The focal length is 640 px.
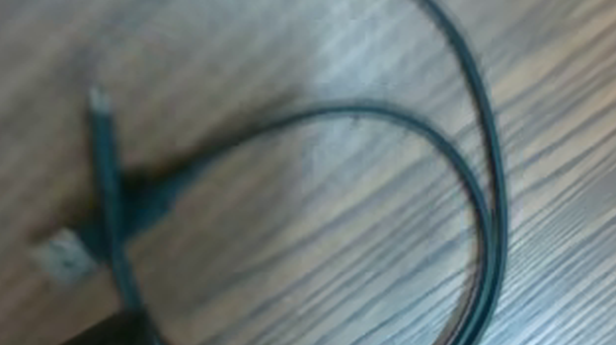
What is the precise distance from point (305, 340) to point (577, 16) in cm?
14.8

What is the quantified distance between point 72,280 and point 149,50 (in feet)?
0.246

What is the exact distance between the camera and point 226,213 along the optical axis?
21.7cm

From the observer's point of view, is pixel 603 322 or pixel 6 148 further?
pixel 603 322

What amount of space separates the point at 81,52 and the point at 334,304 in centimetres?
11.3

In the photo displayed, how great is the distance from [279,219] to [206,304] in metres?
0.036

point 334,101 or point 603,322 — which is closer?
point 334,101

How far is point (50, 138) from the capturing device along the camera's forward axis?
21.0cm

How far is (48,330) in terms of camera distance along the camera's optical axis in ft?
0.718

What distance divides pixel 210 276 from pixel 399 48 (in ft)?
0.319

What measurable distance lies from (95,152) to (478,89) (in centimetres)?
12.4

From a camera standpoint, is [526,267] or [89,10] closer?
[89,10]

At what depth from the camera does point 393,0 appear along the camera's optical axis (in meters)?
0.209

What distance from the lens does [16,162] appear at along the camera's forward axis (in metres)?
0.210

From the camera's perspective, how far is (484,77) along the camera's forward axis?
215 mm

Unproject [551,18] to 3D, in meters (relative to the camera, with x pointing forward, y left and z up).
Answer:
(0.214, -0.086, 0.055)

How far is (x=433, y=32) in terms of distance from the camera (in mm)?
212

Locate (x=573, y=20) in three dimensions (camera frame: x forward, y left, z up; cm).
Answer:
(21.4, -9.5, 5.4)

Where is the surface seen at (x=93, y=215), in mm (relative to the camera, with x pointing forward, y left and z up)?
(214, 64, -13)

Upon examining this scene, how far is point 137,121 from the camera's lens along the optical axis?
8.28 inches

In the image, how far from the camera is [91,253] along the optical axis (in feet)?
0.708
